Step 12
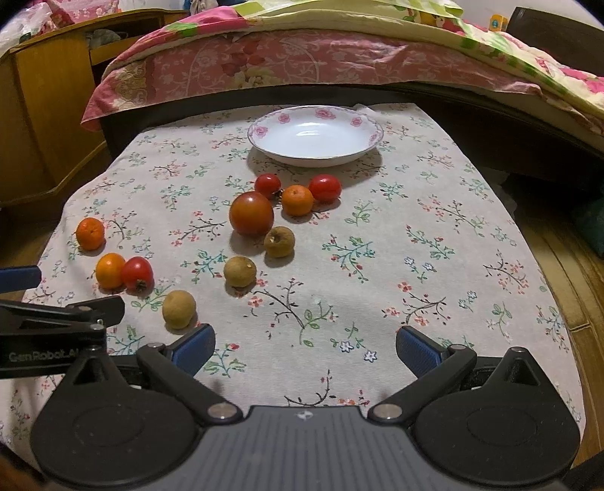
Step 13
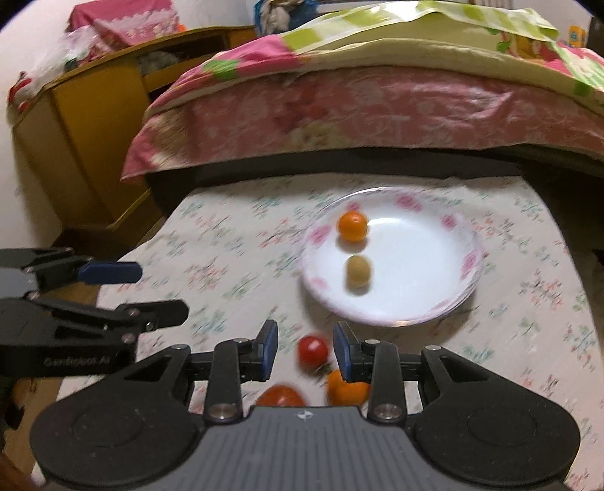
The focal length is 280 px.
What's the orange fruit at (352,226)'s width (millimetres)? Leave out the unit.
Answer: 32
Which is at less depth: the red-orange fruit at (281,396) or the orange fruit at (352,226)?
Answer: red-orange fruit
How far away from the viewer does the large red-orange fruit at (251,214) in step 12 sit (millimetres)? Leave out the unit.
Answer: 234
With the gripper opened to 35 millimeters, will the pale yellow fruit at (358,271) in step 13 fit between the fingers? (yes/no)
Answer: yes
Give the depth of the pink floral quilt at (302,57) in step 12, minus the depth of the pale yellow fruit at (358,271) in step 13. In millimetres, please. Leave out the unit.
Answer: 157
